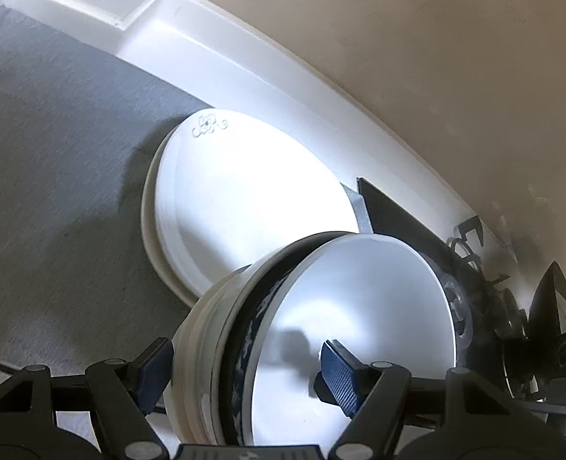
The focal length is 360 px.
Has the surface at x=181, y=281 got more than 0.4 m of space between it and the camera? (yes/no) -> No
Next, the distance between the grey mat @ x=19, y=168 and the surface at x=94, y=26. Report lengths in m. -> About 0.165 m
Would the grey mat @ x=19, y=168 be more than 0.1 m from the camera in this shot? (yes/no) -> Yes
Which has the lower depth value, the surface at x=94, y=26 or the surface at x=396, y=423? -> The surface at x=396, y=423
what is distance of the surface at x=552, y=285 to the camera
Report lengths in m. -> About 0.593 m
What's the camera's distance to the surface at x=141, y=122, in m? -> About 0.301 m
